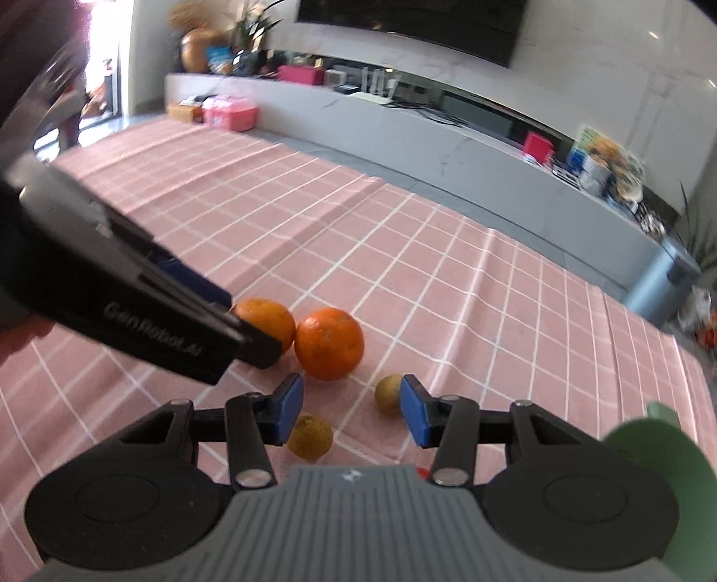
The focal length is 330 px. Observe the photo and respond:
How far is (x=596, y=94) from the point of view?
1031 mm

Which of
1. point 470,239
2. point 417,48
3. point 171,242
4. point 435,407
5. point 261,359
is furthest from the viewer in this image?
point 417,48

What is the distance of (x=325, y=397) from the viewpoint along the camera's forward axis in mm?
195

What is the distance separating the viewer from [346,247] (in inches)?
12.20

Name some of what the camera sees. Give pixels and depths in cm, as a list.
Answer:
- brown fruit (310, 438): 15.6 cm

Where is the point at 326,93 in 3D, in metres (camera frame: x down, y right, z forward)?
(-1.045, -0.140, 1.446)

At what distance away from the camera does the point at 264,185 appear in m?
0.374

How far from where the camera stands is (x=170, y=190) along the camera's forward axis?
1.096 feet

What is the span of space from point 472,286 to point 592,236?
54.39 inches

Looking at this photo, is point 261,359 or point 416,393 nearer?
point 416,393

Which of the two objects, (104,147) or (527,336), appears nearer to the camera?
(527,336)

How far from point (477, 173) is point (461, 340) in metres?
1.358

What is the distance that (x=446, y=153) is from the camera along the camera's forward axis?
54.26 inches

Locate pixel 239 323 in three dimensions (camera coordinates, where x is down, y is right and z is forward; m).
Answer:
(0.009, -0.051, 0.141)

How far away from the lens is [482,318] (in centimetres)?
27.5

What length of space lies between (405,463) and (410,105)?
5.616ft

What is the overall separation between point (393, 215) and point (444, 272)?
0.103m

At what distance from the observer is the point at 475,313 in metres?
0.277
